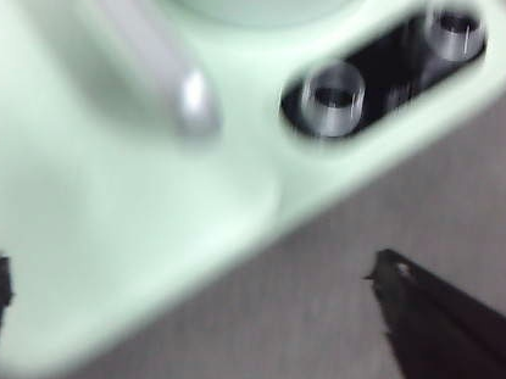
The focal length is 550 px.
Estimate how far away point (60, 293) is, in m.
0.253
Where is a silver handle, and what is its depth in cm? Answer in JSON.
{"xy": [172, 72], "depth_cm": 24.2}
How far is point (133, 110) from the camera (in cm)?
28.0
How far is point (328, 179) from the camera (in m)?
0.298
